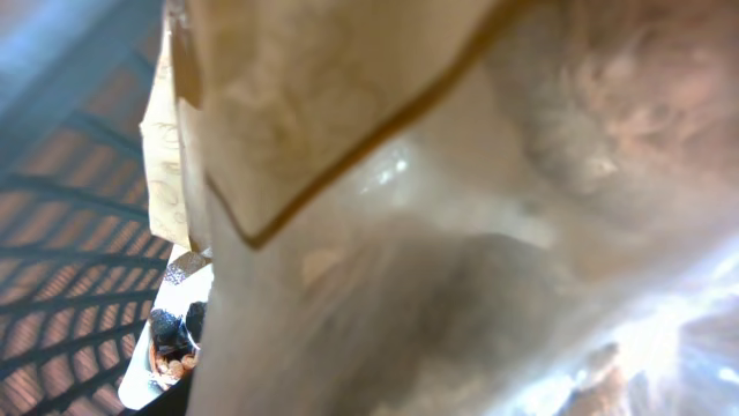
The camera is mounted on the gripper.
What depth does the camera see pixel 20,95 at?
Roughly 5.7 inches.
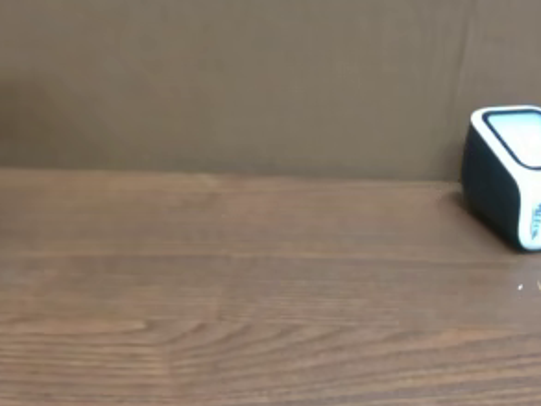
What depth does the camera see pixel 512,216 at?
Roughly 19.3 inches.
